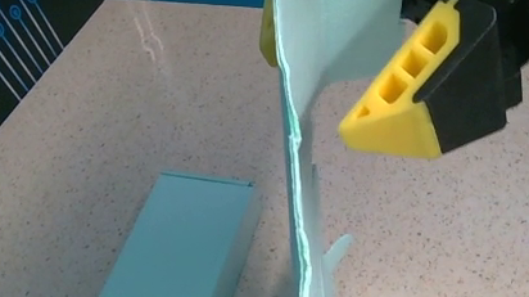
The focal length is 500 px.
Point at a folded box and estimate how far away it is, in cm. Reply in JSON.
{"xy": [177, 252], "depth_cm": 45.7}
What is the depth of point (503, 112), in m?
0.20
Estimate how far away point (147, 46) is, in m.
0.71
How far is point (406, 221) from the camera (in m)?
0.50
